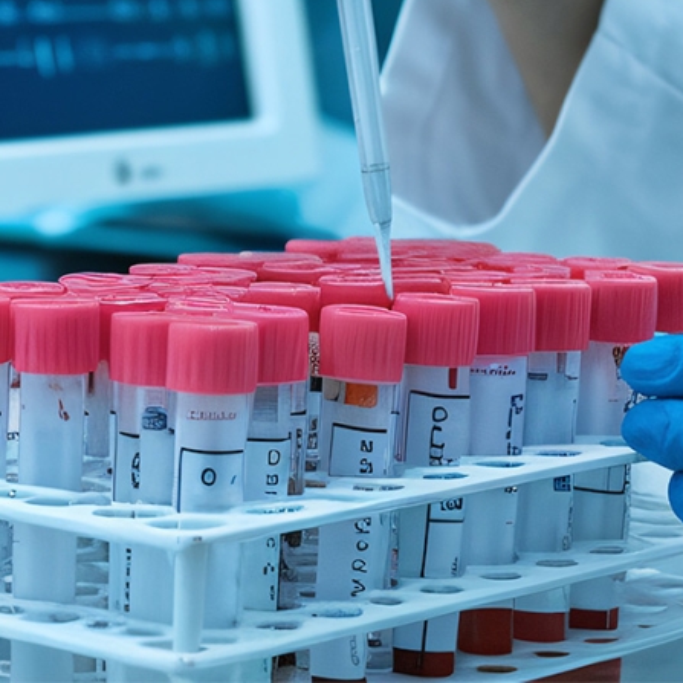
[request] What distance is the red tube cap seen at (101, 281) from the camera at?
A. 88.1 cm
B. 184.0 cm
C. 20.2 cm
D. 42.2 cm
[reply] D.
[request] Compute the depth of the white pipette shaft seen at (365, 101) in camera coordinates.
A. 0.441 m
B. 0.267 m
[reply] A.
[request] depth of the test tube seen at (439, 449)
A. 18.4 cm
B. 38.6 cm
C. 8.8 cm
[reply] B.
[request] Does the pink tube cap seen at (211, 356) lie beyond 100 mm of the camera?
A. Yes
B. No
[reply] A.
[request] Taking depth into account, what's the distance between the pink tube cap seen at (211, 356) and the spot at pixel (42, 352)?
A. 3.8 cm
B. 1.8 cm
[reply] A.
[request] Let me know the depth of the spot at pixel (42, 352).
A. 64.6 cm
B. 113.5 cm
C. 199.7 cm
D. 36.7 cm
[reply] D.
